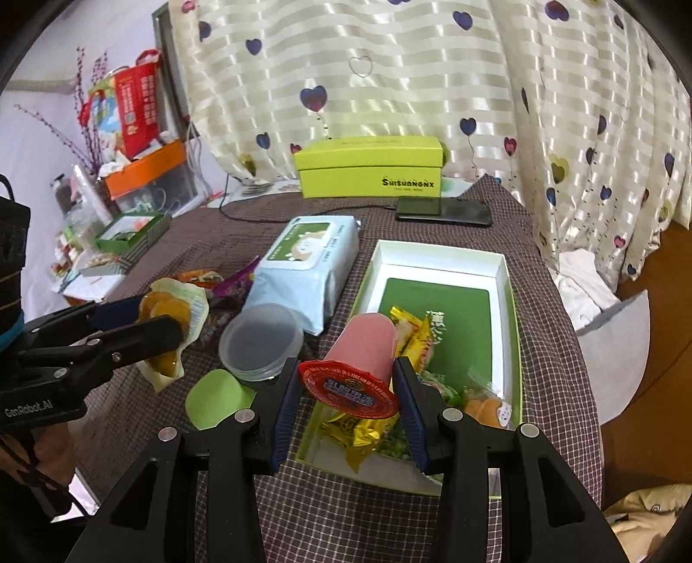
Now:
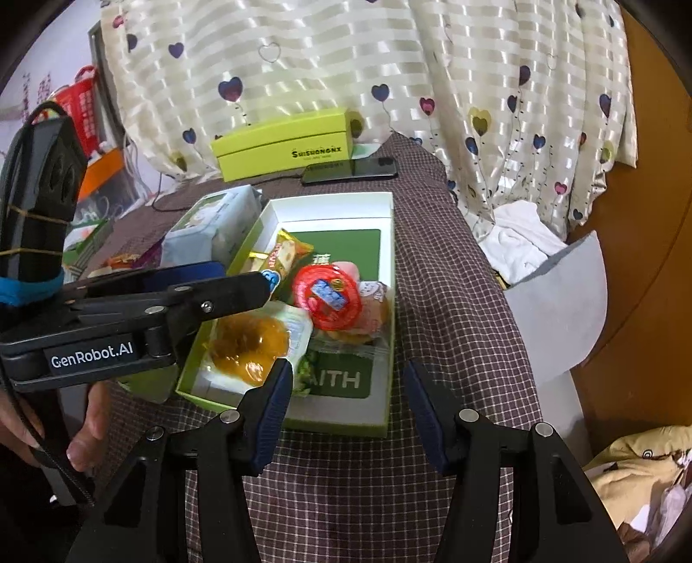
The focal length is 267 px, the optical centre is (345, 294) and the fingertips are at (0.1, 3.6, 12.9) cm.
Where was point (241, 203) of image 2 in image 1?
[348, 239]
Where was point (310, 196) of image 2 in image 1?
[422, 245]
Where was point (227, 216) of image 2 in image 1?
[337, 254]
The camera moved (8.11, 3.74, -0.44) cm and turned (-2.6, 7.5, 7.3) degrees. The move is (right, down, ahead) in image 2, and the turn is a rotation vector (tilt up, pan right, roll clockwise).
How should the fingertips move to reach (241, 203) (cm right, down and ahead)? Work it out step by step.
Match in image 1: (348, 239)
Lens distortion: too large to triangulate
Depth: about 28.9 cm
Right of the camera: about -12.4 cm
Down from the camera: about -10.9 cm
Offset = (right, down, depth) - fingertips = (-12.4, -10.9, 28.9) - (0.1, 3.6, 12.9) = (-12.5, -14.5, 16.0) cm
Between the fingers? no
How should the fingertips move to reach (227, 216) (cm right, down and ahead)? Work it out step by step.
Match in image 1: (337, 254)
Lens distortion: too large to triangulate
Depth: about 26.3 cm
Right of the camera: about -12.9 cm
Down from the camera: about -8.5 cm
Offset = (right, down, depth) - fingertips = (-12.9, -8.5, 26.3) - (0.1, 3.6, 12.9) = (-13.0, -12.1, 13.4) cm
Between the fingers? no
